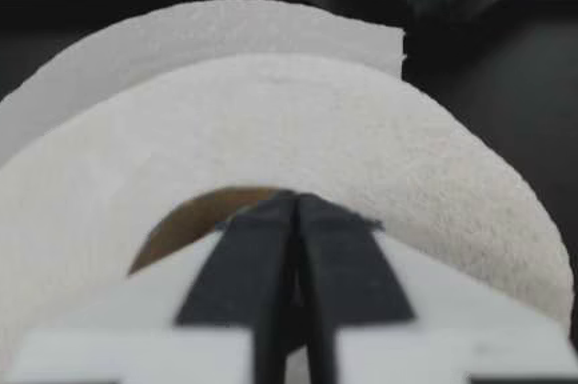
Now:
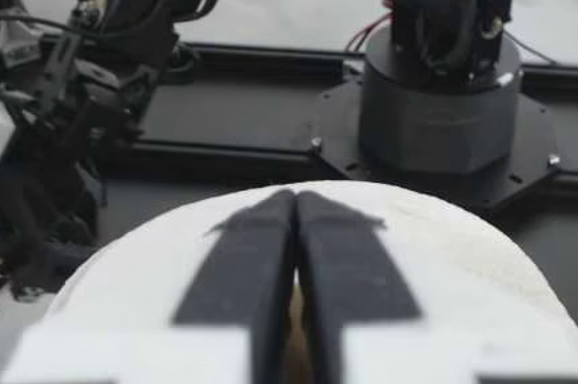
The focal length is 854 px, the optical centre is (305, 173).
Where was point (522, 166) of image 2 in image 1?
out of view
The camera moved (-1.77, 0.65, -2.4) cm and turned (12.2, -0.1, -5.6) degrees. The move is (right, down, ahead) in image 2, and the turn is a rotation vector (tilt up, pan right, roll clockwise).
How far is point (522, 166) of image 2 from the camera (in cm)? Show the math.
In image 1: out of view, so can't triangulate
Estimated depth: about 60.6 cm
